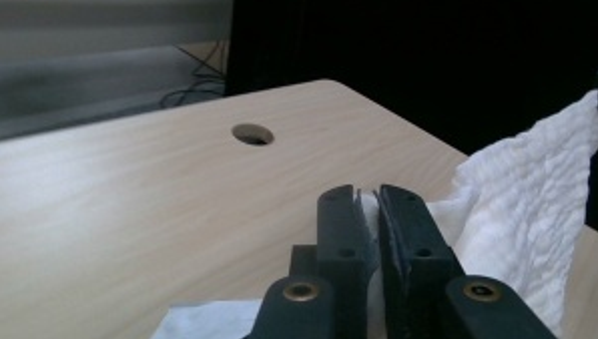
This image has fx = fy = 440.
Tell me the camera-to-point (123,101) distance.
1.822m
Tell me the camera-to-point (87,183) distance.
0.383m
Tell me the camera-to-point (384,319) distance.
0.088m
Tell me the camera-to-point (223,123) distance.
0.518m
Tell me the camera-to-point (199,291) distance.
0.313m
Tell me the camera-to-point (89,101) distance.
1.745m
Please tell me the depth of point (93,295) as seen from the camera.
0.292m
